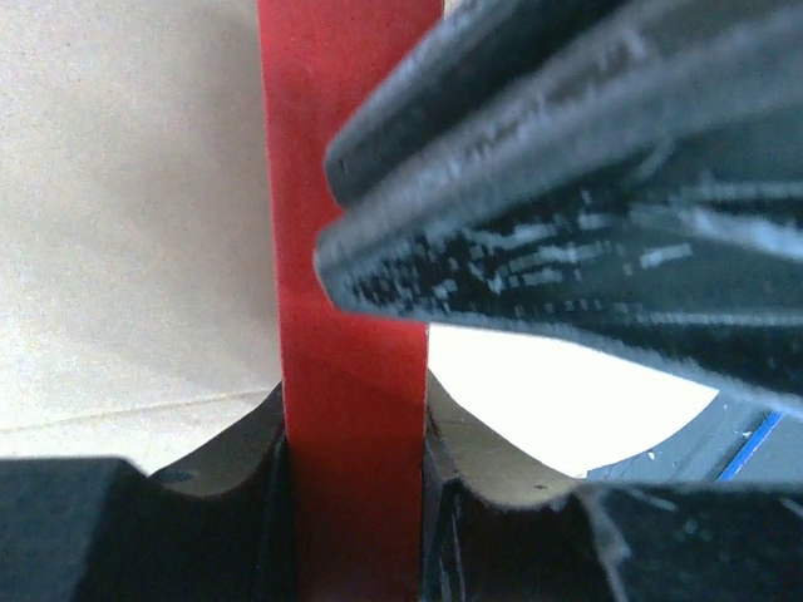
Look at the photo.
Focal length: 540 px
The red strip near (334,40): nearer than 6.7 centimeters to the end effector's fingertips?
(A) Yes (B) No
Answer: (B) No
